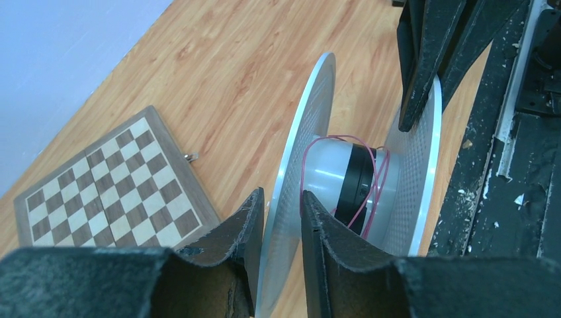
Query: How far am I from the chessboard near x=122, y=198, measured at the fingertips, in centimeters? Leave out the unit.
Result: 38.7
